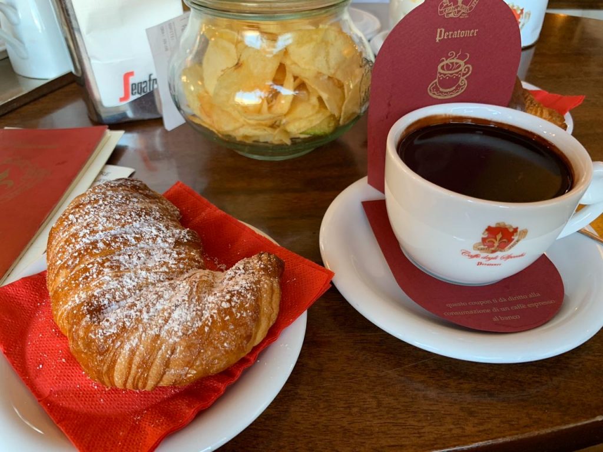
Operator: Compute the real length of the black coffee. Give it in centimetres. Roughly is fine.
Robot: 9
Operator: To pick up the croissant at 152,291, how wide is it across, in centimetres? Roughly is fine.
Robot: 8
Operator: How far away from the viewer does the red paper napkin at 557,100 sit, in centimetres? Roughly is fine.
Robot: 50
Operator: What's the depth of the croissant at 152,291 in this frame, in centimetres? Roughly is fine.
Robot: 30
